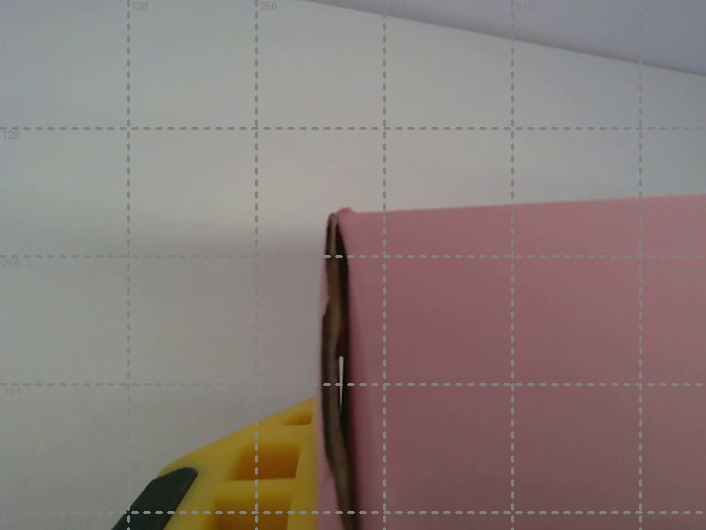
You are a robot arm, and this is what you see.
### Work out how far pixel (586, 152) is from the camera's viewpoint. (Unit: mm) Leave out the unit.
385

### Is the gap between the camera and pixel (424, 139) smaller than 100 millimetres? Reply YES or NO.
NO

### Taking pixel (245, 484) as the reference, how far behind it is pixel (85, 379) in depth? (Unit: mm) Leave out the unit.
122

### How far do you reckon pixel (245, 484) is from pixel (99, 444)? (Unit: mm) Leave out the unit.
144

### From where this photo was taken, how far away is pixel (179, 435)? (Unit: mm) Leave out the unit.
178

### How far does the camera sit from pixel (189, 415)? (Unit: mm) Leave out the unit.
183

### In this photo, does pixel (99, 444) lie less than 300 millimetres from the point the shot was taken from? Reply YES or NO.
YES

